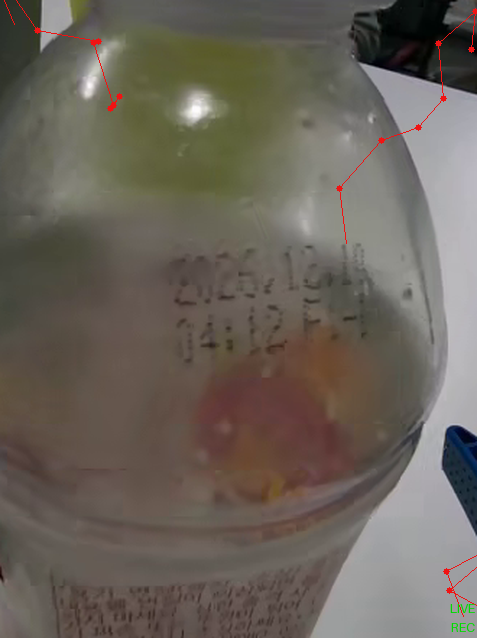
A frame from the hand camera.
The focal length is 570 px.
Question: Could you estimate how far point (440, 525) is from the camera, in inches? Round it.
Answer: about 9 in

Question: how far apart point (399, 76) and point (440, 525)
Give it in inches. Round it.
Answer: about 29 in

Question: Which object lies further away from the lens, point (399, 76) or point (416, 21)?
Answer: point (416, 21)

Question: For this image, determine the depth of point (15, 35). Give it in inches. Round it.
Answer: about 6 in

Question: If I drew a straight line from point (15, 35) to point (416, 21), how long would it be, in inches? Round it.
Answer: about 110 in

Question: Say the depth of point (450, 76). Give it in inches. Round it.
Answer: about 149 in

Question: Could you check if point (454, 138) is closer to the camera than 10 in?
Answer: nope

